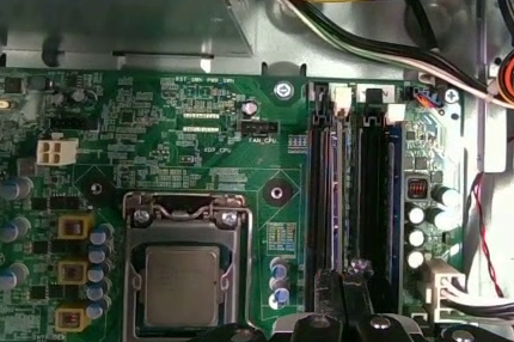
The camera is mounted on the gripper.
Question: The bare processor — depth (metres)? Reply in plain English.
Answer: I'd estimate 0.191 m.

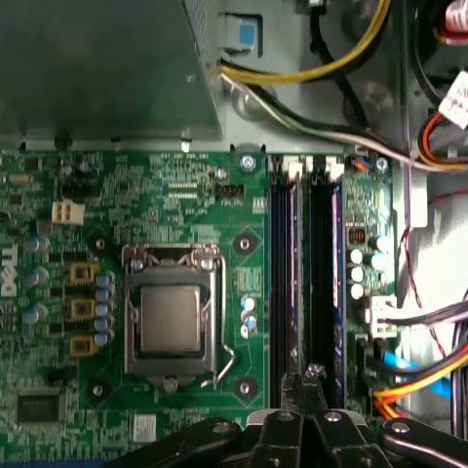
Question: The processor socket — depth (metres)? Reply in plain English.
Answer: I'd estimate 0.195 m.

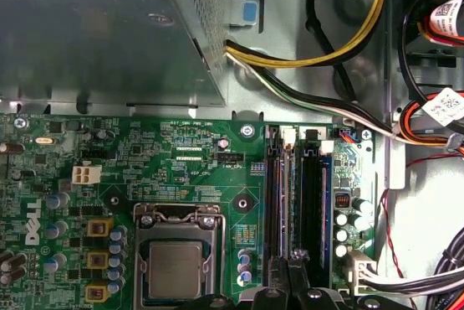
Question: The processor socket — depth (metres)? Reply in plain English.
Answer: I'd estimate 0.189 m.

